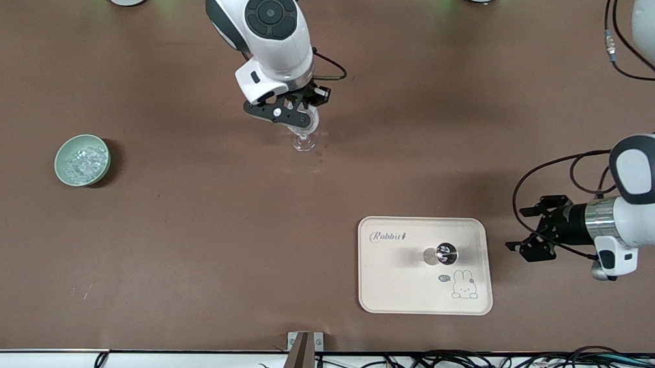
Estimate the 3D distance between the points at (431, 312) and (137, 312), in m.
0.675
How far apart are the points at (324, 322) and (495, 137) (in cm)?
63.7
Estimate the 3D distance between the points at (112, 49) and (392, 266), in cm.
97.3
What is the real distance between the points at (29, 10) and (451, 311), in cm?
143.9
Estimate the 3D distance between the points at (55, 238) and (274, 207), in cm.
54.3
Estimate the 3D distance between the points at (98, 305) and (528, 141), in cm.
114.1
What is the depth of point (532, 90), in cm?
117.8
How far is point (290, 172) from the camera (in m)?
1.105
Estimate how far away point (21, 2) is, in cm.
131.7
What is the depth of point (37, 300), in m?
1.007
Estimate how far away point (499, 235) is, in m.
1.040
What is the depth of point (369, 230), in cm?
104.5
